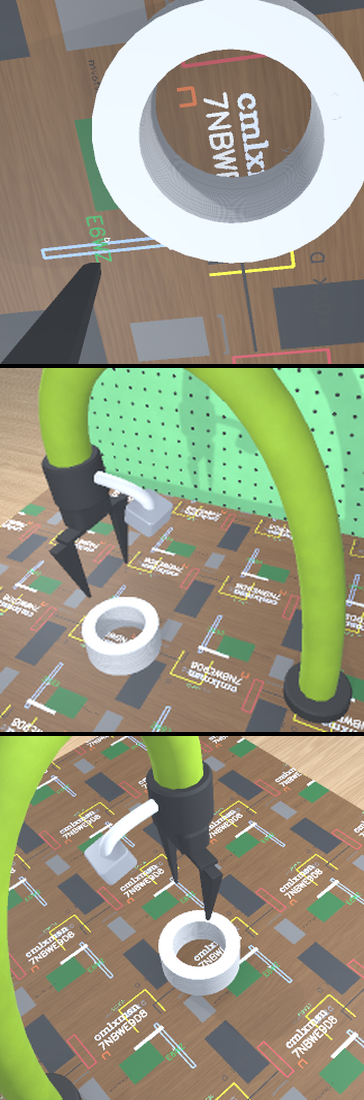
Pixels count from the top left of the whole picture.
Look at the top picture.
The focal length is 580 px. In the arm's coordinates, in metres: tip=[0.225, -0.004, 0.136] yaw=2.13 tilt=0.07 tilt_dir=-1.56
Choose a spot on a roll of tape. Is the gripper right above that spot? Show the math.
Roll of tape: at (221, 203)
Going straight down, the gripper lands at: (243, 103)
Error right in the picture ~ -0.009 m
Error up in the picture ~ -0.039 m
Picture right, in the arm's axes = (cos(yaw), sin(yaw)) = (cos(2.13), sin(2.13)) = (-0.531, 0.848)
Picture up, in the arm's axes = (-sin(yaw), cos(yaw)) = (-0.848, -0.531)
Move = error right * picture right + error up * picture up = -0.009 * (-0.531, 0.848) + (-0.039) * (-0.848, -0.531) = (0.038, 0.013) m
New position = tip + move = (0.225, -0.004) + (0.038, 0.013) = (0.263, 0.009) m
Distance to move = sqrt(0.038**2 + 0.013**2) = 0.040 m
Lined up (within 0.02 m)? 0.040 >= 0.02, so no
